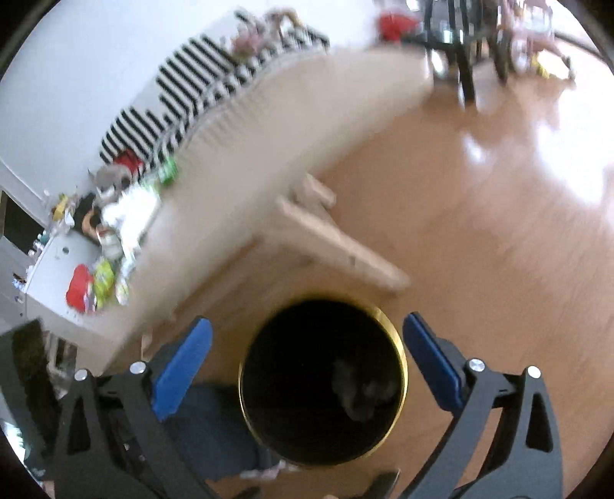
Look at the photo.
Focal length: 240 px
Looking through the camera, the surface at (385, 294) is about 537 millimetres away.
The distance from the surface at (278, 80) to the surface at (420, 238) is 507 millimetres.
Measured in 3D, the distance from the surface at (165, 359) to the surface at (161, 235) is 260 millimetres.
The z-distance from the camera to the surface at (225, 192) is 217 millimetres.
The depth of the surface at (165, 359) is 67 millimetres.
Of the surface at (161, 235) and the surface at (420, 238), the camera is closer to the surface at (161, 235).
